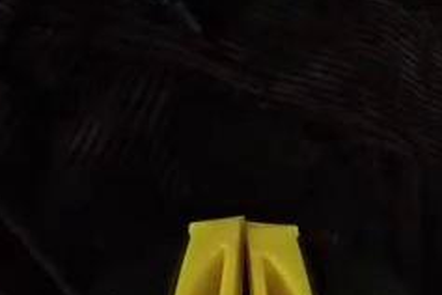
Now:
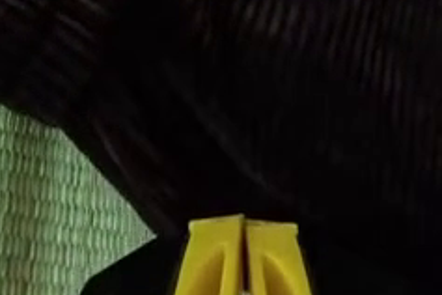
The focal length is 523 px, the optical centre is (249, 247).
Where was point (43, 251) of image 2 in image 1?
out of view
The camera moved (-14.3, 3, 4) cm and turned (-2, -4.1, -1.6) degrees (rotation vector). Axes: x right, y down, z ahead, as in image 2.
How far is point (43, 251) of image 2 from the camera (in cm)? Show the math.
Match in image 1: out of view, so can't triangulate
Depth ≈ 20.6 cm
